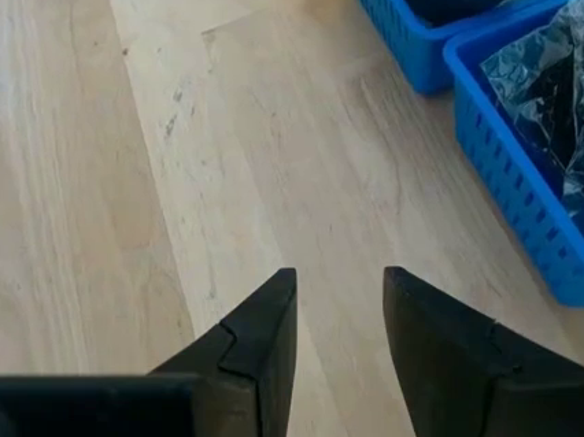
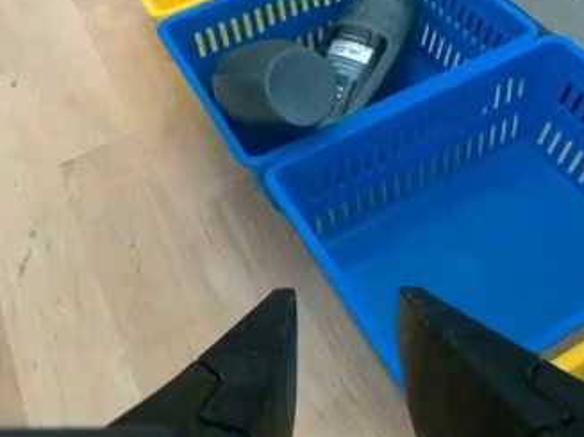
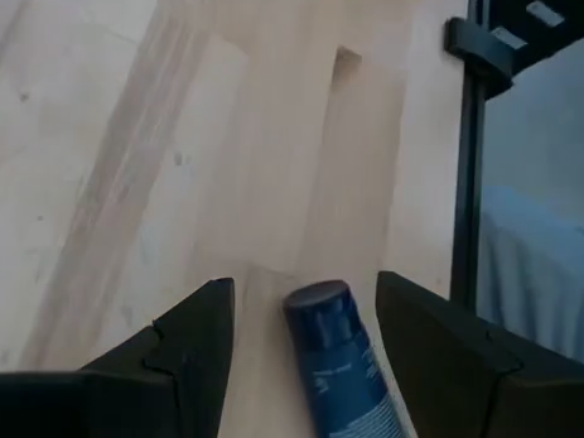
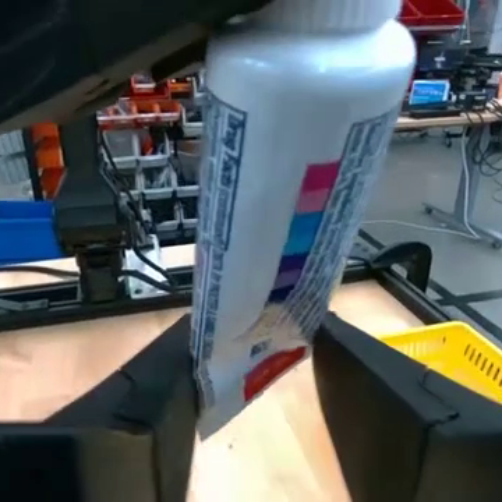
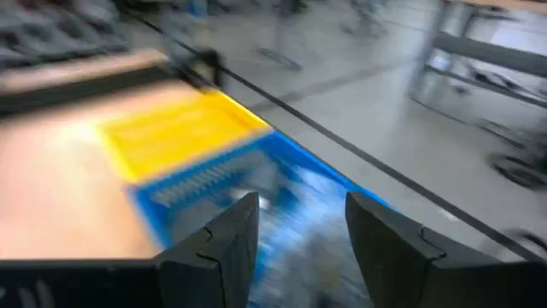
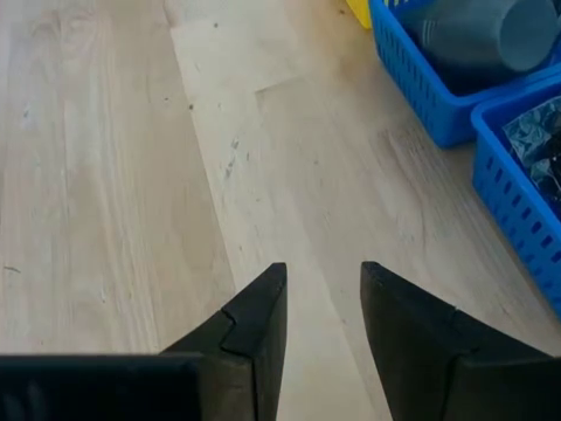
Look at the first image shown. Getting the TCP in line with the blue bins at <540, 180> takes 6.7 centimetres to the right and 1.5 centimetres up.
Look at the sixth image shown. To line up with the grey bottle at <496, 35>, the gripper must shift right.
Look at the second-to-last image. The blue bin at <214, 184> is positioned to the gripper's left.
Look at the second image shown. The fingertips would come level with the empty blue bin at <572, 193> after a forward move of 16.7 centimetres.
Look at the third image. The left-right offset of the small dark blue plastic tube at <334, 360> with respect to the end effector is 1.6 centimetres to the right.
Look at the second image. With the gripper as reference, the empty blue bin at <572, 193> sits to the right.
